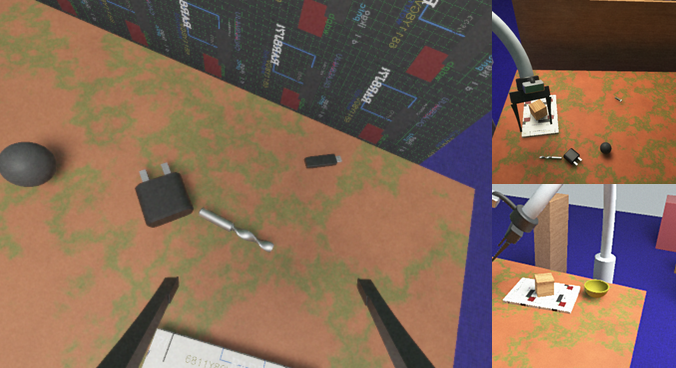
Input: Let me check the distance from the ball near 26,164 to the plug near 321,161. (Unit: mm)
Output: about 285 millimeters
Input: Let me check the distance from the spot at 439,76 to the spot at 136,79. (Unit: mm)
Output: about 402 millimeters
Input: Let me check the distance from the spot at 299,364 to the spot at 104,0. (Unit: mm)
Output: about 665 millimeters
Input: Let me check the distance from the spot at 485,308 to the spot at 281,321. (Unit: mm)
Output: about 1126 millimeters
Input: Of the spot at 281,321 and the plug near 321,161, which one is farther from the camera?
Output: the plug near 321,161
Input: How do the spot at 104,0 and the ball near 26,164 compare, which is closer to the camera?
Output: the ball near 26,164
